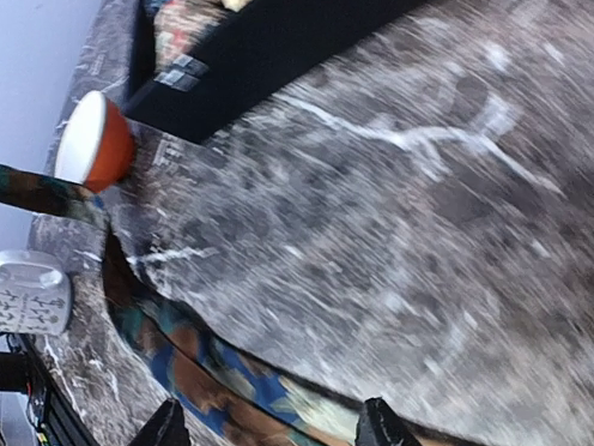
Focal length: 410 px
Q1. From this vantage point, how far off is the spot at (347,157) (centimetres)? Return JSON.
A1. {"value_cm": 23.2}

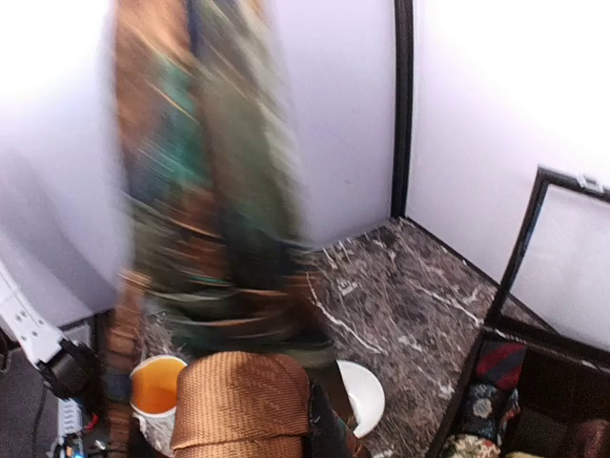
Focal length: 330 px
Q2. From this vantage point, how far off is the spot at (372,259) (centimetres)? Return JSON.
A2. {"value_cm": 67.5}

